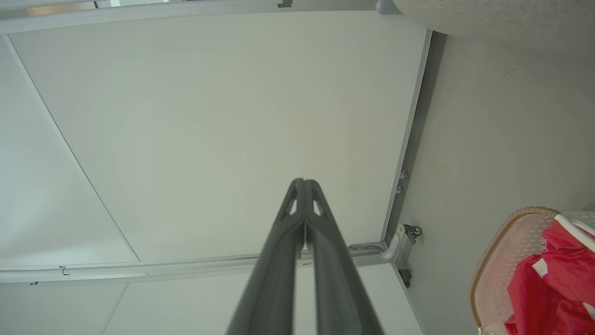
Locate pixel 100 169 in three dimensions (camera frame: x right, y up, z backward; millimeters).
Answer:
(-705, -11, -803)

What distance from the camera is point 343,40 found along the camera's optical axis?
64.8 cm

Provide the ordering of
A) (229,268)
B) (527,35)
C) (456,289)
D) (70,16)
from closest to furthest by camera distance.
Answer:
(527,35) < (70,16) < (456,289) < (229,268)

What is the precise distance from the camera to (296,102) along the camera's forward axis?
28.82 inches

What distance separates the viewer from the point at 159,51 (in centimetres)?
63.3

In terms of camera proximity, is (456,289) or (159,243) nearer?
(456,289)

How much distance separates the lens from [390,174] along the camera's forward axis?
90.1cm

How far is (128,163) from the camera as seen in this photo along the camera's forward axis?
79.6 cm

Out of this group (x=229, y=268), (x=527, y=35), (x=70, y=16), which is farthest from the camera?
(x=229, y=268)

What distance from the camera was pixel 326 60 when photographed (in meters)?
0.674

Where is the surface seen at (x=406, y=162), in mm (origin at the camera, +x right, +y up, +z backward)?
(463, 17, -953)

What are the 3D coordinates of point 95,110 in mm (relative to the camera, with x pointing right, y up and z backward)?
(-634, 175, -698)

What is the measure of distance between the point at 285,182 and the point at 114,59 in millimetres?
653

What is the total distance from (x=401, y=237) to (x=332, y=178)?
1.181 ft

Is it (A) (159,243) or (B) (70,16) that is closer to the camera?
(B) (70,16)

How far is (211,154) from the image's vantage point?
80.4cm

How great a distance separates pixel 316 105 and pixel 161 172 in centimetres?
60.6

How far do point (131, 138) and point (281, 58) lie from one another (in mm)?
559

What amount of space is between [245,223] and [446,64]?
929 millimetres

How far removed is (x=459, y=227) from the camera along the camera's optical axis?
67.8cm

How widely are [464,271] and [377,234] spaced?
0.429 metres

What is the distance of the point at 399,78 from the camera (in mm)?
712

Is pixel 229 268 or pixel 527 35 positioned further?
pixel 229 268
